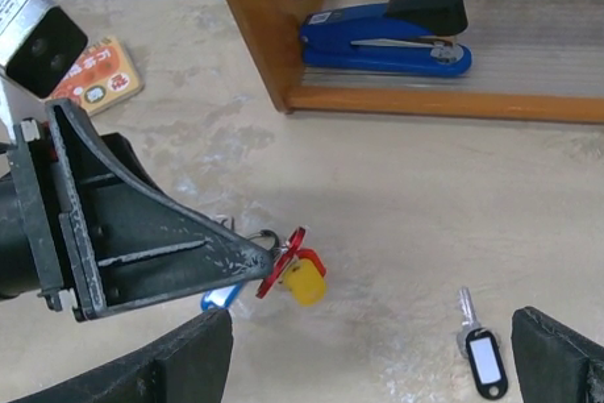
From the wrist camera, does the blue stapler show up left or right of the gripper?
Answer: Right.
